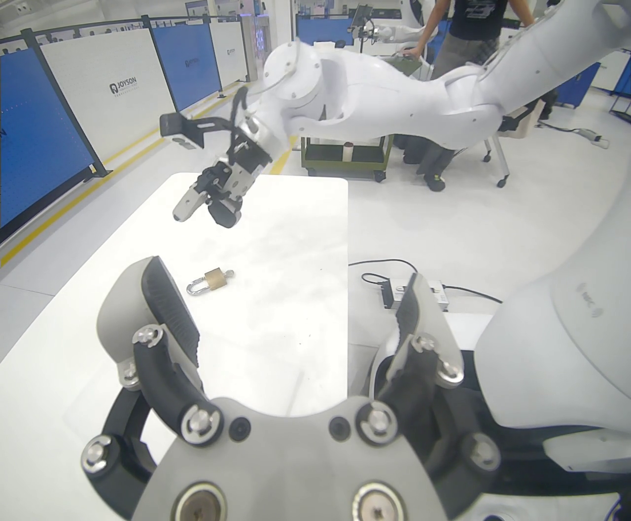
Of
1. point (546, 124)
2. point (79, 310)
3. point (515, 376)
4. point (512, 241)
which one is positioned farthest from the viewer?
point (546, 124)

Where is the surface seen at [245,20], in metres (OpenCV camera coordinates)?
(-0.871, -4.027, 3.659)

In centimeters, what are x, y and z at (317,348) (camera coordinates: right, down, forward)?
(3.0, 13.6, 37.3)

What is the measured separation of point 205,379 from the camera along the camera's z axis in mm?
344

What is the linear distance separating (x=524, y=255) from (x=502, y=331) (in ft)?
4.643

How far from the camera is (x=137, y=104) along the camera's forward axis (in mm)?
2317

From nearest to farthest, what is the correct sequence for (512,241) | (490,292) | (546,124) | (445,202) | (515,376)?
(515,376) < (490,292) < (512,241) < (445,202) < (546,124)

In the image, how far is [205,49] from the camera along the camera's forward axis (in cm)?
310.6

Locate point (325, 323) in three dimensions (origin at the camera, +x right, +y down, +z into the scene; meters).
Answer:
(0.046, 0.104, 0.403)

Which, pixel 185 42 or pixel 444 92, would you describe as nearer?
pixel 444 92

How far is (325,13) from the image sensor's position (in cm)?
388.1

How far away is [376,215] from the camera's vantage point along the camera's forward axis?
1.580 metres

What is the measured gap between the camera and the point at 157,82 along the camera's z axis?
2.499 metres

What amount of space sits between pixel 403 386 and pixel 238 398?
0.319 meters

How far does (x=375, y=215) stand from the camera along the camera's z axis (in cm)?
158.0

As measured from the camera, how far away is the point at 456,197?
1706 mm

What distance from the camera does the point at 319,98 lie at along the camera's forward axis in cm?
29.9

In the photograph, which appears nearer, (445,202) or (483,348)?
(483,348)

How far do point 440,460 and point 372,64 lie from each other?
15.39 inches

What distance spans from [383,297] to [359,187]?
1.035 meters

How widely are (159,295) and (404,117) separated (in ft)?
1.174

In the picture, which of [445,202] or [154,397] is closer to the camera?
[154,397]

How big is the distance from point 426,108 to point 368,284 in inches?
38.34
